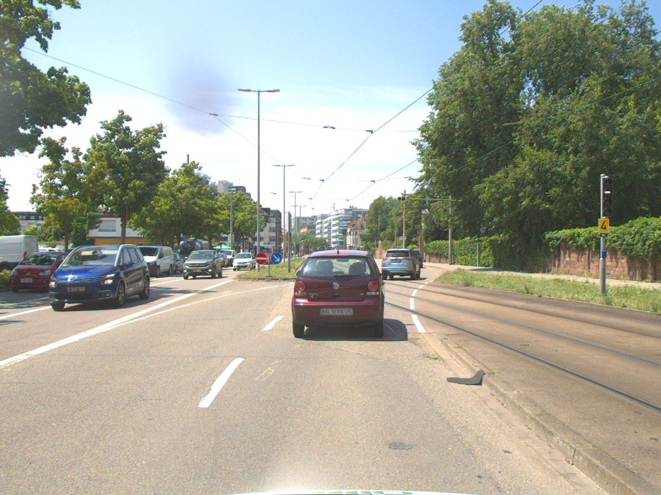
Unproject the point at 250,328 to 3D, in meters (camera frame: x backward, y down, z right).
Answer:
(-12.94, 1.50, -1.55)

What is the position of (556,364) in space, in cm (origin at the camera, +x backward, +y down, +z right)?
(-859, 143, 290)

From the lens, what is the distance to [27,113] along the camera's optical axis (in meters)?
23.9

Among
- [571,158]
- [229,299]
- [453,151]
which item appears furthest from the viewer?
[453,151]

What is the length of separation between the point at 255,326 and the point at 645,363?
7304 mm

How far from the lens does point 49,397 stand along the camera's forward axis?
688 cm

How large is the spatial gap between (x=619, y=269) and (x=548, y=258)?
9719mm

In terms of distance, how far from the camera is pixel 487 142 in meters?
44.0

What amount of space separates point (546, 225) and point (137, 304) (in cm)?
3032

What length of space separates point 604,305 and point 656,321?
3720 mm

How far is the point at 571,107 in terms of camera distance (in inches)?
1572

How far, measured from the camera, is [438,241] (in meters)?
76.6

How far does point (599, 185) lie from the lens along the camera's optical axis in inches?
1604

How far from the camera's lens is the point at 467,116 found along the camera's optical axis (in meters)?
44.1

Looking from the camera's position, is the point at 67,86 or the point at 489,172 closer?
the point at 67,86

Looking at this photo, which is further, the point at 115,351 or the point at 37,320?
the point at 37,320

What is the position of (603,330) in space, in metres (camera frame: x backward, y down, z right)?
(-12.19, 1.44, 4.96)

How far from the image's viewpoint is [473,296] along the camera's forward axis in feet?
72.0

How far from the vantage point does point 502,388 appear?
7008mm

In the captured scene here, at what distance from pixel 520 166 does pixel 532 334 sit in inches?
1243

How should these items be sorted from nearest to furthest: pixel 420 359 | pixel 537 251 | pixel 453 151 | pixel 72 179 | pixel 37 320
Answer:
pixel 420 359 → pixel 37 320 → pixel 72 179 → pixel 537 251 → pixel 453 151

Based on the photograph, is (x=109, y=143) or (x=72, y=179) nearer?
(x=72, y=179)

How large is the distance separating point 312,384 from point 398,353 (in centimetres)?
257
